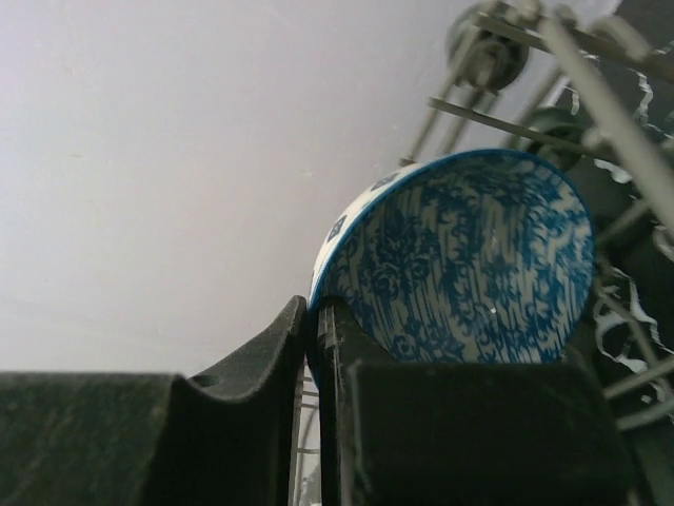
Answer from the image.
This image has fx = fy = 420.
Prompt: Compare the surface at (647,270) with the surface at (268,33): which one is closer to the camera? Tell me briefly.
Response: Closer: the surface at (647,270)

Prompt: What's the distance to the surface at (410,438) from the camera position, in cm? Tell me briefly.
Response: Its depth is about 3.1 cm.

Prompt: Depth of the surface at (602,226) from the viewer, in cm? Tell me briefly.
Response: Roughly 18.4 cm.

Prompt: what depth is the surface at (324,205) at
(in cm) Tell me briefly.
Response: 30.8 cm or so.

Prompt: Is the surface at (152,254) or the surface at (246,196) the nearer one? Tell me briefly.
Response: The surface at (246,196) is nearer.

